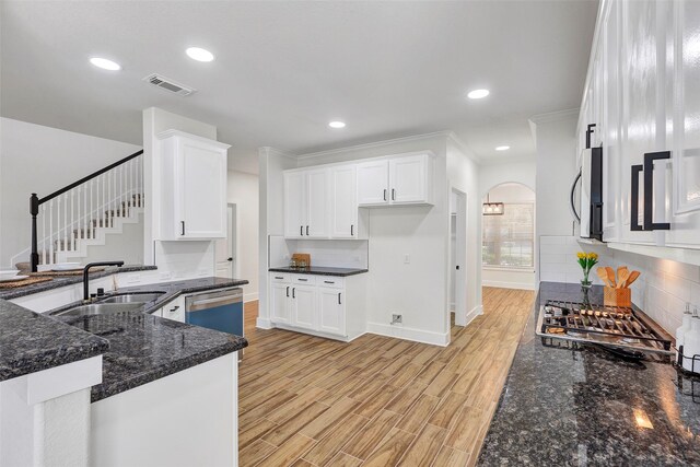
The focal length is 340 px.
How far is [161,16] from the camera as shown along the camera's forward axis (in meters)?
1.94

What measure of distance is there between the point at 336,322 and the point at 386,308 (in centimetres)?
72

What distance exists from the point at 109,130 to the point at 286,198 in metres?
2.28

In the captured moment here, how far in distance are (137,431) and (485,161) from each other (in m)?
5.79

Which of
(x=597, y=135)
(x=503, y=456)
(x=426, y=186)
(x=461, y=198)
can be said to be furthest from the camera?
(x=461, y=198)

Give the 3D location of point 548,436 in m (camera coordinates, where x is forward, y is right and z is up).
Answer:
(0.84, 0.49, -0.50)

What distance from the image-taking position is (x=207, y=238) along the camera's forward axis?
11.6ft

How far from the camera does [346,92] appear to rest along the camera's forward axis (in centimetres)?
298

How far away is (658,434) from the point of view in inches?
33.2

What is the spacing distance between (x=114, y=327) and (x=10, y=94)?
9.26ft

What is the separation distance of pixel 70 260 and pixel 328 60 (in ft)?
14.4

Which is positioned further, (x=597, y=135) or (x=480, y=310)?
(x=480, y=310)

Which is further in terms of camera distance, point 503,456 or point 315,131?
point 315,131

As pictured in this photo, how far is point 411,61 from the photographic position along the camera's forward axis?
2430 millimetres

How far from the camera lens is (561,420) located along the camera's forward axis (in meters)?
0.92

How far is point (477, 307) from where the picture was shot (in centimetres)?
567

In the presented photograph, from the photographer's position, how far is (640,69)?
0.81m

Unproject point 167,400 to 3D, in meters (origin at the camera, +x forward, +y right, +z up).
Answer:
(1.20, -0.64, -0.59)

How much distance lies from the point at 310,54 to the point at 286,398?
2691mm

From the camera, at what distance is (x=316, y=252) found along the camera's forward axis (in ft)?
17.2

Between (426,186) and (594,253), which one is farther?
(426,186)

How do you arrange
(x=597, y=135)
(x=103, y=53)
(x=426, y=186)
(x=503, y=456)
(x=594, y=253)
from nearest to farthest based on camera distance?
1. (x=503, y=456)
2. (x=597, y=135)
3. (x=103, y=53)
4. (x=594, y=253)
5. (x=426, y=186)

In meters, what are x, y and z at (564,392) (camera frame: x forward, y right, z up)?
(1.08, 0.68, -0.50)
